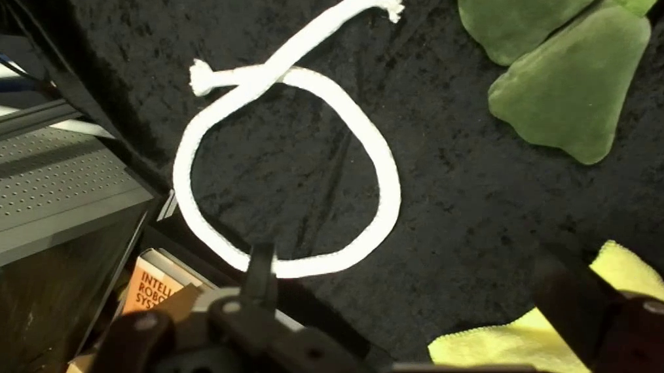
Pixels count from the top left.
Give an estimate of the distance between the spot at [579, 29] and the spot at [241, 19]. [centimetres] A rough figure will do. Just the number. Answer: 22
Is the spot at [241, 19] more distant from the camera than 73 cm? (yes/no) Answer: No.
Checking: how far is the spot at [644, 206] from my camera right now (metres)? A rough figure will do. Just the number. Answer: 0.28
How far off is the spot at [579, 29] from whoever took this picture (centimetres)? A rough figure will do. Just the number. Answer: 23
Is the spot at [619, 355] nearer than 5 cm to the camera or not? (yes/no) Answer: No.
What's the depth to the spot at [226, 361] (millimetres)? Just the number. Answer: 109
